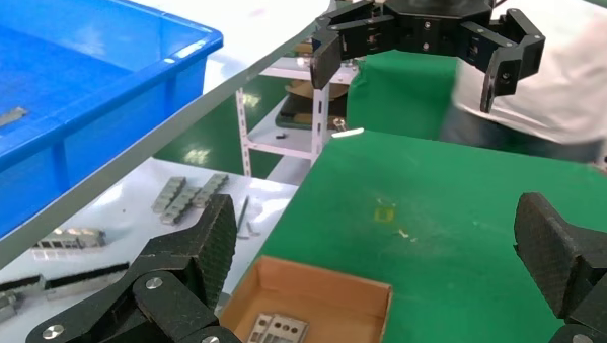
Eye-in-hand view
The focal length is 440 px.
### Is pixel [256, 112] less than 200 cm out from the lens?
no

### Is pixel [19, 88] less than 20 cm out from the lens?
no

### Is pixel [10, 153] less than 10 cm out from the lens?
no

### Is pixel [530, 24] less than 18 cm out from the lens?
no

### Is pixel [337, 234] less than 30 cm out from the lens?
no

